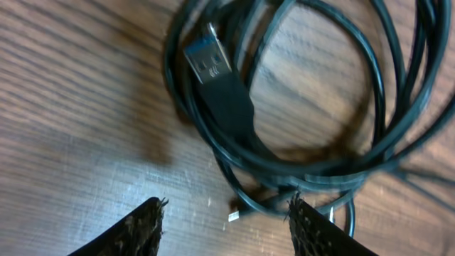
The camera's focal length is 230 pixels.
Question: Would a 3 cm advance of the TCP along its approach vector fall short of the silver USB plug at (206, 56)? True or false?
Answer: false

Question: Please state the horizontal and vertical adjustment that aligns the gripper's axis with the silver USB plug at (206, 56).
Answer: left by 0.7 cm / up by 5.9 cm

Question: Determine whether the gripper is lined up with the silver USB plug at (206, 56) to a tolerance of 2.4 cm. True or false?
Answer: false

